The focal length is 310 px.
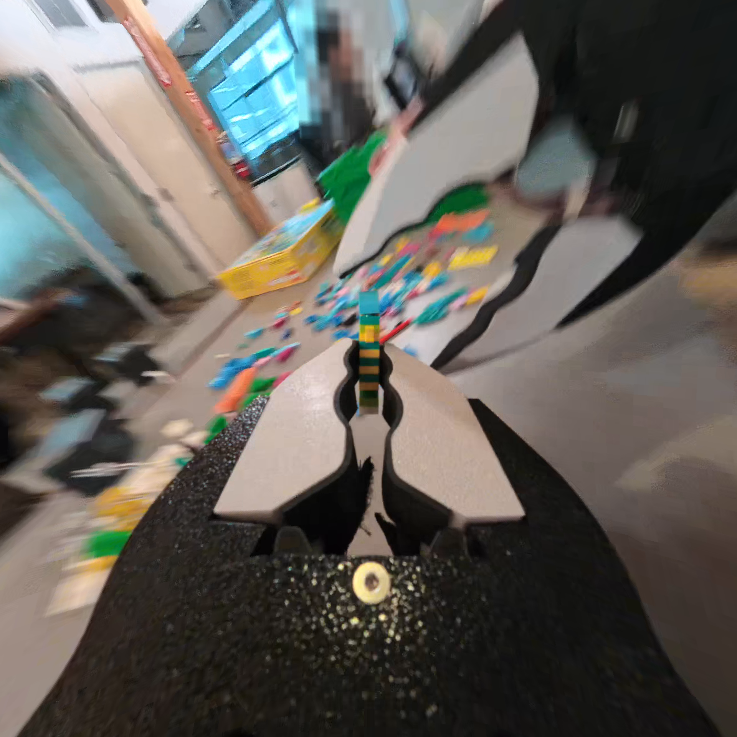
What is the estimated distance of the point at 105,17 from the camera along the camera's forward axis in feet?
11.236

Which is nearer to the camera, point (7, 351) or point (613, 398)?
point (613, 398)

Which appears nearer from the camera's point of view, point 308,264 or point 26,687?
point 26,687

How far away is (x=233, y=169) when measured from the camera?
10.453ft

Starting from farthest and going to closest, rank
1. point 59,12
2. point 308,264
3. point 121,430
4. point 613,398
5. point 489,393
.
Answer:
point 59,12, point 308,264, point 121,430, point 489,393, point 613,398

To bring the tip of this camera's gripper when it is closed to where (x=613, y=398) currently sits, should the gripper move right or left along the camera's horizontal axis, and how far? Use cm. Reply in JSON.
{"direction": "right", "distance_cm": 14.5}

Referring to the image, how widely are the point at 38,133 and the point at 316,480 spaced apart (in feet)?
18.156

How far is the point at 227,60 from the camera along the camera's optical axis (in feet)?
14.498

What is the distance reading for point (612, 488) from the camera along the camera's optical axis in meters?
0.152

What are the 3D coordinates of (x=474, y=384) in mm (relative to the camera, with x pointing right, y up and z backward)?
(80, -12, -232)

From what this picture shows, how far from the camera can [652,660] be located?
4.5cm

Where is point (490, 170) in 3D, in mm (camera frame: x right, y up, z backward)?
(42, 68, -107)

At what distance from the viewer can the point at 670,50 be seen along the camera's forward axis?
3.41 inches

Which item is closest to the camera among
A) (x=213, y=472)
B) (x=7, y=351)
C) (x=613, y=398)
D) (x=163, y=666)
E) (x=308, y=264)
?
(x=163, y=666)

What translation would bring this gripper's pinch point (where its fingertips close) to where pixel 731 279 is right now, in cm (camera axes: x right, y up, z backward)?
(24.5, 5.1, -6.5)

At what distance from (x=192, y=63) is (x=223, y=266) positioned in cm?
271.7

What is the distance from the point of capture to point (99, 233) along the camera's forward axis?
4.080 meters

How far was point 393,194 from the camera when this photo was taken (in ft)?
0.369

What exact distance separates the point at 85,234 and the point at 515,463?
18.299ft

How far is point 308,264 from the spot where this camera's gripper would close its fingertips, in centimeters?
46.6

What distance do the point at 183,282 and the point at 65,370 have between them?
6.196 feet

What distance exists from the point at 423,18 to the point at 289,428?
23.931 ft

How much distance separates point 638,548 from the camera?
133 millimetres

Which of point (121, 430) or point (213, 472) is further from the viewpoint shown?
point (121, 430)

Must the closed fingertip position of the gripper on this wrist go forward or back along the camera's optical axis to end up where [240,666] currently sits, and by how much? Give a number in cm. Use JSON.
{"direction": "back", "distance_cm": 10.3}

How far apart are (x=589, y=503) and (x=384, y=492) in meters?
0.132

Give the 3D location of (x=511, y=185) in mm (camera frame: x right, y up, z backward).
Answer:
(62, 79, -134)
